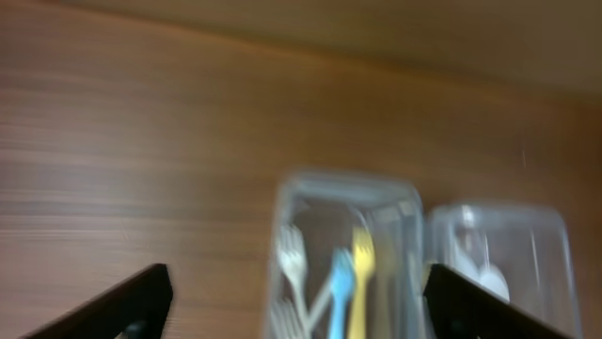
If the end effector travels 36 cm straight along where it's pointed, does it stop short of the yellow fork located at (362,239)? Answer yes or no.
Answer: no
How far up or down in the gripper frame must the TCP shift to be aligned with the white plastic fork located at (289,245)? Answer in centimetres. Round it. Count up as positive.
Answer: -16
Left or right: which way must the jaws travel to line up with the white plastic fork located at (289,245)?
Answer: left
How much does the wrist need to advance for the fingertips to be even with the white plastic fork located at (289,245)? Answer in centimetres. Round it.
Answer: 21
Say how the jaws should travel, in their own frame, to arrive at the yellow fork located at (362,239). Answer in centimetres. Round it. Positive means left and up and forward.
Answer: [-7, -16, 22]
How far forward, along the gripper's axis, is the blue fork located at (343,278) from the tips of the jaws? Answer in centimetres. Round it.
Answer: 19
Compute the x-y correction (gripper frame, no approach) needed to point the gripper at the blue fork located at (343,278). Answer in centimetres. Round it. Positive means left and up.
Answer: [-5, -19]
